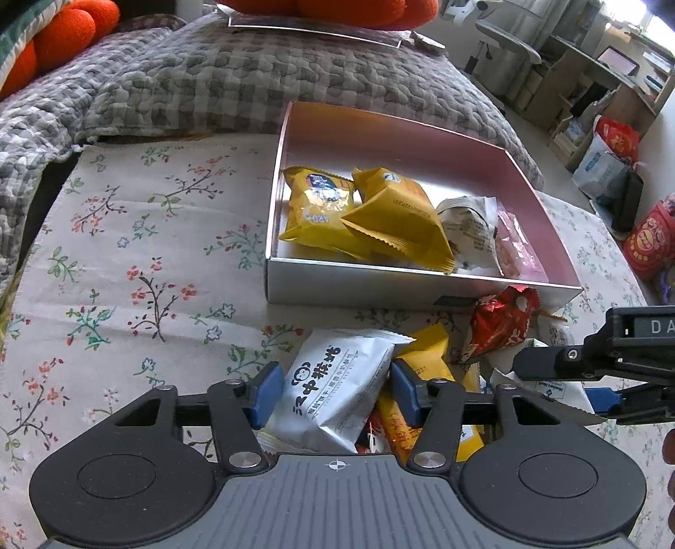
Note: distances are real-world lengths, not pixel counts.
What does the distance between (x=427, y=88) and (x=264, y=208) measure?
246 millimetres

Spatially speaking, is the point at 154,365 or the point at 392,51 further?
the point at 392,51

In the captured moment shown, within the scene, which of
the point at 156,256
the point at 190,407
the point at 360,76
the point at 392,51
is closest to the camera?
the point at 190,407

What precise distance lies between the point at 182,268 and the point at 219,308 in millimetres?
41

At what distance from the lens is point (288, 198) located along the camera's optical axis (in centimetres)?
24.1

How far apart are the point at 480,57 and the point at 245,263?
1.814 meters

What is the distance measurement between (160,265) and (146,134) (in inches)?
6.55

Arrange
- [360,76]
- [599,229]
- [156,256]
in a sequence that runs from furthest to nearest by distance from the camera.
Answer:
[599,229]
[360,76]
[156,256]

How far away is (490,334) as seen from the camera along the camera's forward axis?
181 mm

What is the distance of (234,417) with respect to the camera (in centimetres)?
7.6

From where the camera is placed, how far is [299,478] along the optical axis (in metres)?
0.055

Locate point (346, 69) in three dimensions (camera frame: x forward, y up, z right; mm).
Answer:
(279, 240, 9)

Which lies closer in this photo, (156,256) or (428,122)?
(156,256)

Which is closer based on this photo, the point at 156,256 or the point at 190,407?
the point at 190,407

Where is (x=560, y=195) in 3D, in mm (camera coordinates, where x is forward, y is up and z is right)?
(1158, 453, 1045)

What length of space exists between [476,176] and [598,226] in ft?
0.969

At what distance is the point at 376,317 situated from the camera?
208 millimetres

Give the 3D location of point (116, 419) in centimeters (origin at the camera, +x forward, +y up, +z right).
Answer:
(6.6, -3.5, -6.1)

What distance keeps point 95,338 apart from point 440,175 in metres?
0.344

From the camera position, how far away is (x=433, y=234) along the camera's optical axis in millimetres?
181

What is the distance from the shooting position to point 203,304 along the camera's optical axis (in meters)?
0.185

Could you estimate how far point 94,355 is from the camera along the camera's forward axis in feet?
0.483

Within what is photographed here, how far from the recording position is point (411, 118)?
299 mm
